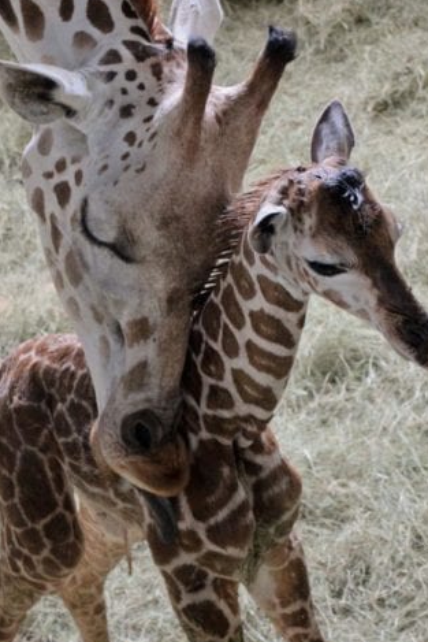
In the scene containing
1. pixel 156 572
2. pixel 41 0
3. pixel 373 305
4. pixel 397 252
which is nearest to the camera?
pixel 373 305

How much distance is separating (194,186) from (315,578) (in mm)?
2638

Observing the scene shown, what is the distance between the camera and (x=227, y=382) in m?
5.16

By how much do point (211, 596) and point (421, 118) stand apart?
5929 millimetres

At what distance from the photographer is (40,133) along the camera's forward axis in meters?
5.47

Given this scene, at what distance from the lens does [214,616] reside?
5234 millimetres

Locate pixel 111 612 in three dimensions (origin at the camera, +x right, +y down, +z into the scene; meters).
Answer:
(-0.29, 0.81, 7.34)

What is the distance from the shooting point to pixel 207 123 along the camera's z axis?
505cm

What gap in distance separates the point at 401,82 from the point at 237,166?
6.16m

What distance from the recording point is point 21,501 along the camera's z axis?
598 cm

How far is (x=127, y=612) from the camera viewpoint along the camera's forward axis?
7310mm

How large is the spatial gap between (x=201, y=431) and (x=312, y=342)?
142 inches

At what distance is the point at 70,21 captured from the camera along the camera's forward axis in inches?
219

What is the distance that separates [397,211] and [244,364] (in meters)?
4.79

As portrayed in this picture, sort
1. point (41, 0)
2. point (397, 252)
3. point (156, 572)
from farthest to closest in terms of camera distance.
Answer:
point (397, 252)
point (156, 572)
point (41, 0)

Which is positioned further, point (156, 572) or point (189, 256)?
point (156, 572)

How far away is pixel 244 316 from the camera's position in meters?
5.03

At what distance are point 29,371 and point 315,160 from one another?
48.3 inches

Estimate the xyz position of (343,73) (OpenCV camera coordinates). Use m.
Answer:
(0.57, -1.09, 11.57)

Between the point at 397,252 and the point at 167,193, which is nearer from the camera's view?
the point at 167,193

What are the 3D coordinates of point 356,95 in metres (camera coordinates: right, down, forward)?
(0.61, -0.96, 11.19)

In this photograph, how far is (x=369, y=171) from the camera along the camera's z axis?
10.3 m

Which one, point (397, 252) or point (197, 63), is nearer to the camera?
point (197, 63)
